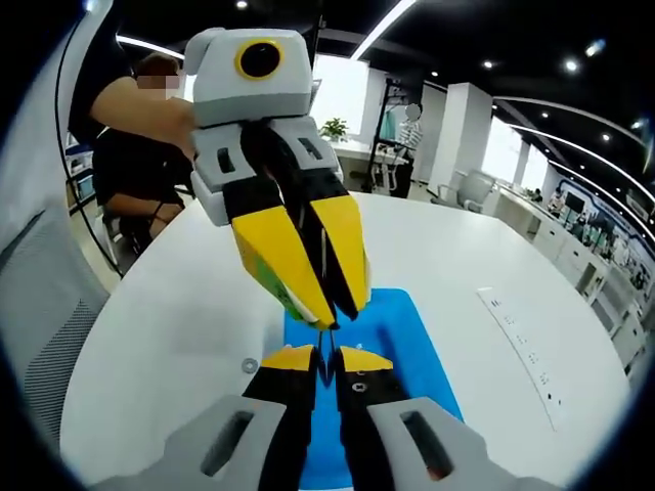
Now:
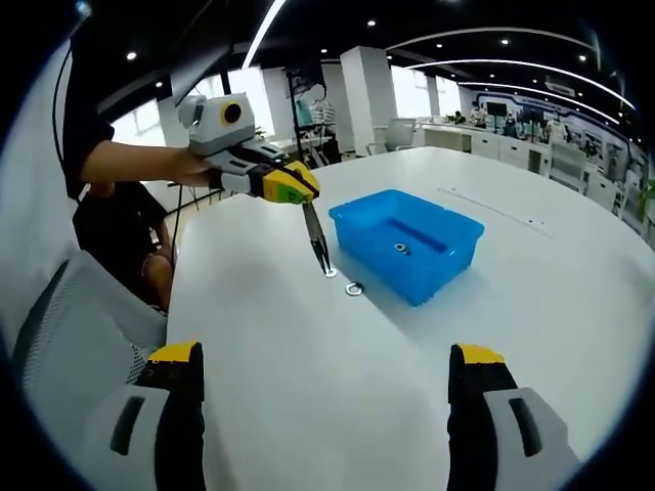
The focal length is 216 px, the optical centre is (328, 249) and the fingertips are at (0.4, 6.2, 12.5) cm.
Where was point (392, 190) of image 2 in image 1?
[405, 290]
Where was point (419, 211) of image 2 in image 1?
[412, 339]
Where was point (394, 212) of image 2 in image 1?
[392, 319]
